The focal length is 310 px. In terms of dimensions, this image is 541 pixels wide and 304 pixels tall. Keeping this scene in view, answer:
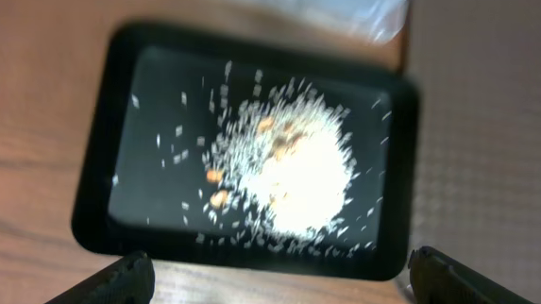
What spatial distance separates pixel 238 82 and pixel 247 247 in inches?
5.97

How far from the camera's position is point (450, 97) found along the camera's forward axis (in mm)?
317

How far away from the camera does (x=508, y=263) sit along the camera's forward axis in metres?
0.308

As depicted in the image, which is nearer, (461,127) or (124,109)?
(124,109)

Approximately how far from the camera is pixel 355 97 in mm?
304

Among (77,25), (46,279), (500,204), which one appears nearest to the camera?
(46,279)

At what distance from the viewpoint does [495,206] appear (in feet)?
1.026

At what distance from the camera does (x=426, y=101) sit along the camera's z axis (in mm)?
312

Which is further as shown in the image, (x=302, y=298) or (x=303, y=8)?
(x=303, y=8)

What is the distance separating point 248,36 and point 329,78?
0.088 meters

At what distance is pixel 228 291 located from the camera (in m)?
0.271

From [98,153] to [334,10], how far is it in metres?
0.252

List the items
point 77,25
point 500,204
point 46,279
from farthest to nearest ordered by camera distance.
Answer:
point 500,204 > point 77,25 > point 46,279

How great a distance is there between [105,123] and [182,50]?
91 mm

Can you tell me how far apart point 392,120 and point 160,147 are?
0.735 ft

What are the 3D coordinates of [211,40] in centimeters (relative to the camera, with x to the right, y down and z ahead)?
(-5.1, -9.6, 26.6)

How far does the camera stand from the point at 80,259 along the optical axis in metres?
0.259

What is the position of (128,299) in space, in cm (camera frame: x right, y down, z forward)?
(-3.8, 3.9, 8.2)

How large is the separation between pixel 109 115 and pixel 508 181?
39.8cm

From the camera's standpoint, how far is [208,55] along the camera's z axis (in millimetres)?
282

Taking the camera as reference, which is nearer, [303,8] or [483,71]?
[303,8]

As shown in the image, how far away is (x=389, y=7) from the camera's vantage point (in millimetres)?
281

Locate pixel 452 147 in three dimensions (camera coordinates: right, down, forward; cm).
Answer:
(19.0, -0.4, 31.2)
